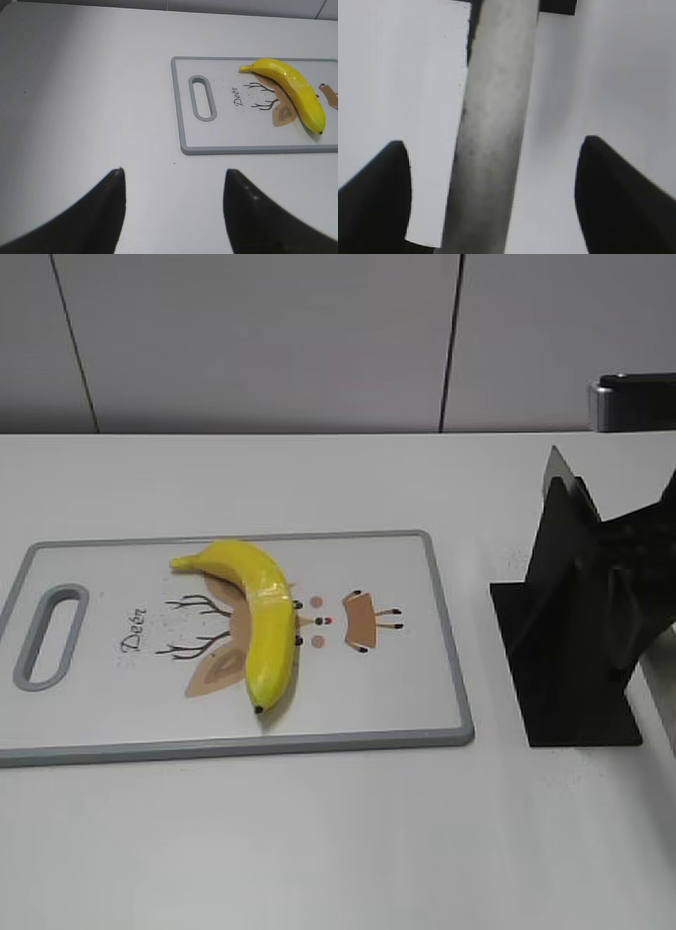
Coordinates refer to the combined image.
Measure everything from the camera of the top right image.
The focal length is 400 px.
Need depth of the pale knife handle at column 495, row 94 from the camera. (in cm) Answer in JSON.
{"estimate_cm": 9.8}

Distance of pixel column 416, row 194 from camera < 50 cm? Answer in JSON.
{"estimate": true}

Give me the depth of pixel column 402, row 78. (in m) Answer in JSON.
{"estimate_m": 0.249}

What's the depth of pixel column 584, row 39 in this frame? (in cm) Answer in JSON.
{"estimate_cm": 23.5}

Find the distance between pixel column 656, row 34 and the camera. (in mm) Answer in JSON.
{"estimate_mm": 233}

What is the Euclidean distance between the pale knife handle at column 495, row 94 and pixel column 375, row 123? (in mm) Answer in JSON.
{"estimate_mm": 187}

